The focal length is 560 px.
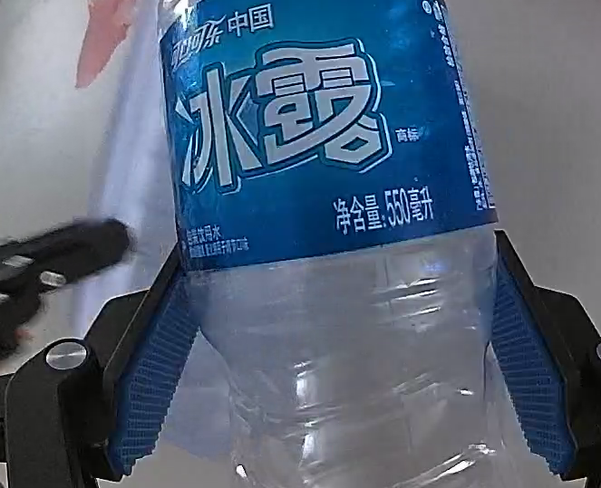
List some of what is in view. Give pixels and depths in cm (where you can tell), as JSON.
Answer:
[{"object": "round table", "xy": [516, 81], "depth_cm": 16.9}, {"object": "empty water bottle", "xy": [325, 99]}]

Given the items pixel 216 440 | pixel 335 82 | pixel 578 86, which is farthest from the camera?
pixel 216 440

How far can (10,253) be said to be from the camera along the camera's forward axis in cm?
17.6

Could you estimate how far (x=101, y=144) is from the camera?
259 mm

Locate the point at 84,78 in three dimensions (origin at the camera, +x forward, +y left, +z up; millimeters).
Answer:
(271, 117, 83)

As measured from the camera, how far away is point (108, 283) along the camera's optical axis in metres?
0.246

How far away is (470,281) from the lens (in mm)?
93

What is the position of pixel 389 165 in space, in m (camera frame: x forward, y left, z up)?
(0.082, -0.013, 0.012)

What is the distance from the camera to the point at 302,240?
0.083 m

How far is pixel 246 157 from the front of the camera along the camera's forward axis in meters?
0.085

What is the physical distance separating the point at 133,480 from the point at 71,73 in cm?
21.2

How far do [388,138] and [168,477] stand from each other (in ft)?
0.670

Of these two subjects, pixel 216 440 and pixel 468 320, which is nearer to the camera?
pixel 468 320

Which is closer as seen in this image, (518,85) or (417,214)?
(417,214)

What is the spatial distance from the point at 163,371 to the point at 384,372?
0.039 meters

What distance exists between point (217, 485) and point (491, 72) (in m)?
0.193

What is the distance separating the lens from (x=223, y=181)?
87mm

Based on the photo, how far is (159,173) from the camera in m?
0.239
